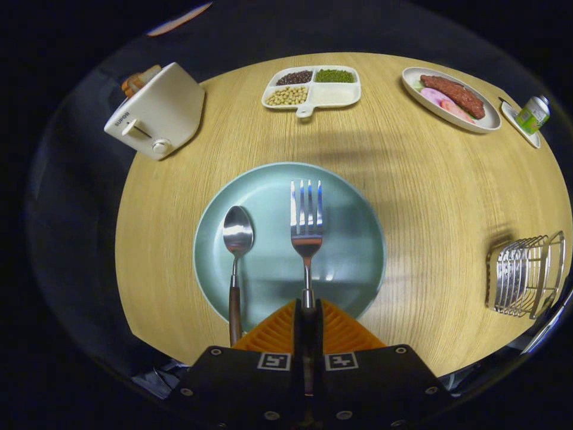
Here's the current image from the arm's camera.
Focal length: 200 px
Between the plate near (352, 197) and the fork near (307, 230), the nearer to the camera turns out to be the fork.
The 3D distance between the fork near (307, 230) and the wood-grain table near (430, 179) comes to 6.5 inches.
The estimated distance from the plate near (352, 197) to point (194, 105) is 13.7 inches.
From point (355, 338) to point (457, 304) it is 6.9 inches.
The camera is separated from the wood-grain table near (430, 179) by 7.2 inches.
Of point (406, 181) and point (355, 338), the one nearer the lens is point (355, 338).
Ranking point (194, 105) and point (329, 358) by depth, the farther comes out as point (194, 105).
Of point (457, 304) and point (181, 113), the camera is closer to point (457, 304).
